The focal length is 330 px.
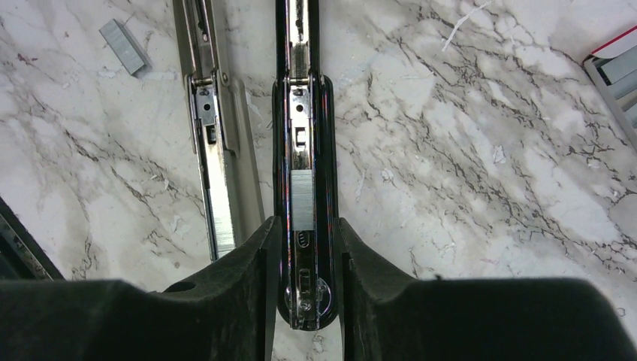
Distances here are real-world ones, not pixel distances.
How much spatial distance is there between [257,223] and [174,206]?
0.192 feet

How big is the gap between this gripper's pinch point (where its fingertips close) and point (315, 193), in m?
0.04

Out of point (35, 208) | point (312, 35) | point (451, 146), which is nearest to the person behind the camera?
point (312, 35)

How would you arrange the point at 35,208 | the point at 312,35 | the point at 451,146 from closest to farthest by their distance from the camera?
the point at 312,35, the point at 451,146, the point at 35,208

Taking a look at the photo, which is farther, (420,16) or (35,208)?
(35,208)

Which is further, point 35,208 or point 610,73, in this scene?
point 35,208

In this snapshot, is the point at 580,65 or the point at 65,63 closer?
the point at 580,65

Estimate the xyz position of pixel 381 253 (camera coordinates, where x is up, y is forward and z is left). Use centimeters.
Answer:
(-4.5, 20.5, -3.8)

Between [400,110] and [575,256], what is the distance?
139mm

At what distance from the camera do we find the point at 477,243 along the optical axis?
0.20m

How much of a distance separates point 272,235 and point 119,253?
158 millimetres

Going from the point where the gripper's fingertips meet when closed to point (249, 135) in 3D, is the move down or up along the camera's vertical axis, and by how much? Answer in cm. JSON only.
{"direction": "up", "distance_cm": 4.8}

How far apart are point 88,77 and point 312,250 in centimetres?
18.7

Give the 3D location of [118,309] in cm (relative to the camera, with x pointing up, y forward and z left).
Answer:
(-1.4, 3.4, 2.2)

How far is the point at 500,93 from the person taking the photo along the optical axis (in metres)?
0.20

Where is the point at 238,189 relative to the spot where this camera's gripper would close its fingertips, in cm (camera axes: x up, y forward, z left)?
(1.5, 4.5, 4.4)

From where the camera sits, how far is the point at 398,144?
0.20 metres

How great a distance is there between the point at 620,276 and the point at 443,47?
0.17m

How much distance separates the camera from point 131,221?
216 mm

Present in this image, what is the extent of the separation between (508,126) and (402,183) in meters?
0.07

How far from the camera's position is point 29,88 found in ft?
0.71

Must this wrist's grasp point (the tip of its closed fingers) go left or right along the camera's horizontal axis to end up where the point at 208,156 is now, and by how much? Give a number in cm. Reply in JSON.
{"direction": "left", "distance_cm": 5.9}

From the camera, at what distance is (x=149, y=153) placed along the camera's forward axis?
0.701 ft

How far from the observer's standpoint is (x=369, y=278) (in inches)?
3.06

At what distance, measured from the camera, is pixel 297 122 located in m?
0.18

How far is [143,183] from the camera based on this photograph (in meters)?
0.21

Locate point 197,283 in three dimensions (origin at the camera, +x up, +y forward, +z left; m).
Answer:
(-0.023, 0.074, 0.028)
